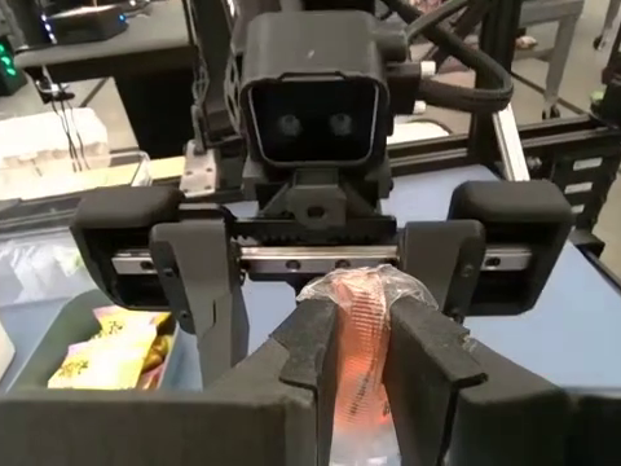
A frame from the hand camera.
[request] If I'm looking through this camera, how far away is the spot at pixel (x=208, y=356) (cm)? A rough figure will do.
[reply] 13 cm
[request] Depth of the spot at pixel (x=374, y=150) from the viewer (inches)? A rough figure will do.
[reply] 6 in
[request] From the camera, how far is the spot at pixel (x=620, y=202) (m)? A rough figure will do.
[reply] 1.90 m
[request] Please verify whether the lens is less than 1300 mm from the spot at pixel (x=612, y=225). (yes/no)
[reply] no
